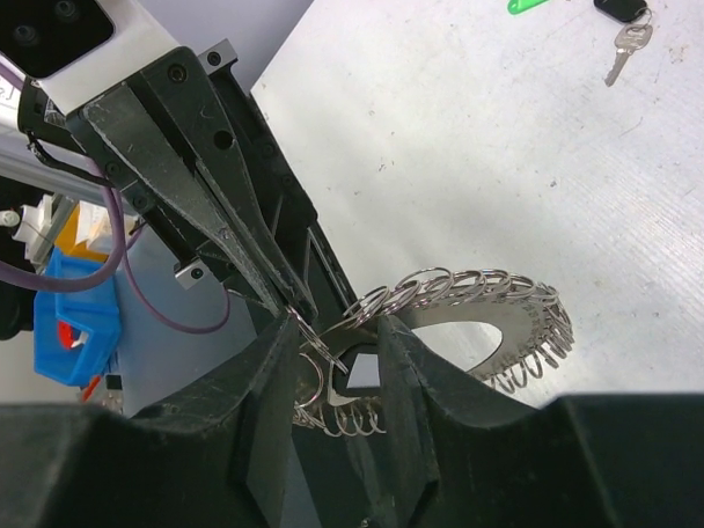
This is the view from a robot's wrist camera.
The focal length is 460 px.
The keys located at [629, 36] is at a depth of 0.376 metres.
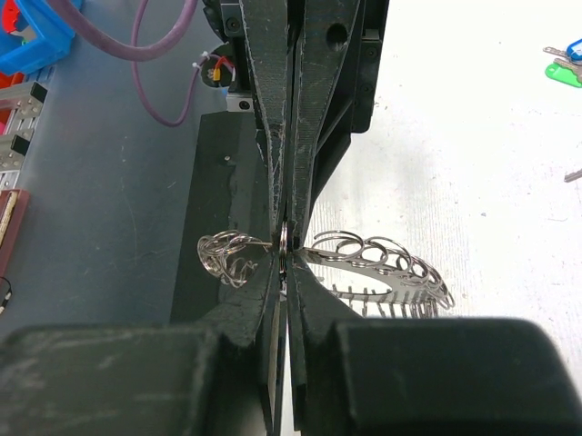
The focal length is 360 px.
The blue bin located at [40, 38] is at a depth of 0.665 metres.
